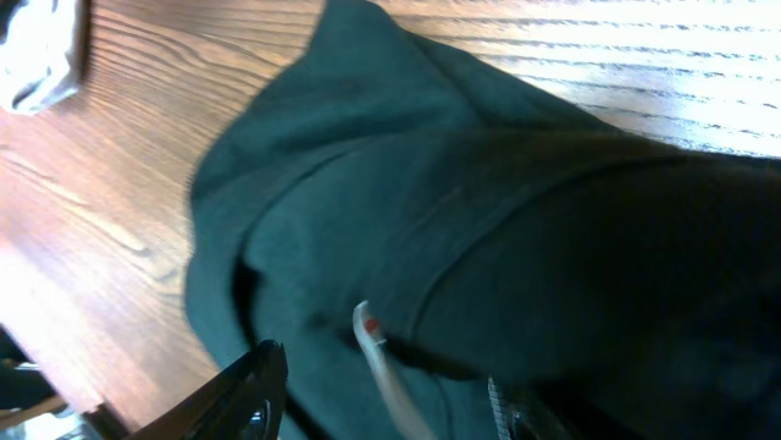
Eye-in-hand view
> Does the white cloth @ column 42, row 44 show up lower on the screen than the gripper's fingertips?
no
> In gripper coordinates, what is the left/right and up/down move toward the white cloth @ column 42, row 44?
left by 0.250 meters and up by 0.068 meters
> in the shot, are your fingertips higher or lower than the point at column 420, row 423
higher
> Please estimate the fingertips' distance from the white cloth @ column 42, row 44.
around 0.349 meters
